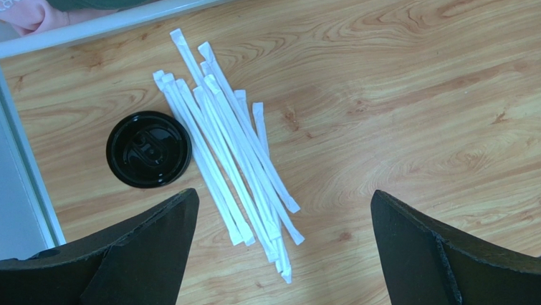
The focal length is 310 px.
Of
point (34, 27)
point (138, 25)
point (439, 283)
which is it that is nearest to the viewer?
point (439, 283)

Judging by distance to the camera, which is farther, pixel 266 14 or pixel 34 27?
pixel 266 14

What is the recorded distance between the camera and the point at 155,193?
0.404 m

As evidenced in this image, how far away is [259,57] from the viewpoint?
397mm

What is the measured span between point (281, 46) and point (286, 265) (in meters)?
0.284

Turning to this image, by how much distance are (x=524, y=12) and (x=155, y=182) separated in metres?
0.522

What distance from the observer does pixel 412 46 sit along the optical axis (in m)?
0.397

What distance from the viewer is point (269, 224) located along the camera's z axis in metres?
0.394

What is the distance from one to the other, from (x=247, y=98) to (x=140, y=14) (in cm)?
15.2

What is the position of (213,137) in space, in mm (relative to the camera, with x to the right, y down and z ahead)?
(-71, -19, 395)

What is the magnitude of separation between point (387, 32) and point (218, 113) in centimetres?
24.2

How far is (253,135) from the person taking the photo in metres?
0.391

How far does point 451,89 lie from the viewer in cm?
40.0

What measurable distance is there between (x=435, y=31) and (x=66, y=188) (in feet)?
1.699

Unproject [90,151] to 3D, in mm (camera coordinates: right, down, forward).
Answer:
(-226, -1, 400)

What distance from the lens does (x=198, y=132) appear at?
0.394 meters

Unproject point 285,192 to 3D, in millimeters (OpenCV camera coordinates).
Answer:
(20, 52, 395)

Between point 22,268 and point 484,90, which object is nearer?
point 22,268

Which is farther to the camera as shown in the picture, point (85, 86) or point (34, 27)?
point (85, 86)

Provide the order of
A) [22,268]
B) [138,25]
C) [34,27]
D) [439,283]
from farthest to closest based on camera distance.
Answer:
[138,25], [34,27], [439,283], [22,268]

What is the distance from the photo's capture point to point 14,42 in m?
0.291

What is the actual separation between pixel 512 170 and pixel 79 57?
0.586 m

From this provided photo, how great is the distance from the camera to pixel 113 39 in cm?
39.5
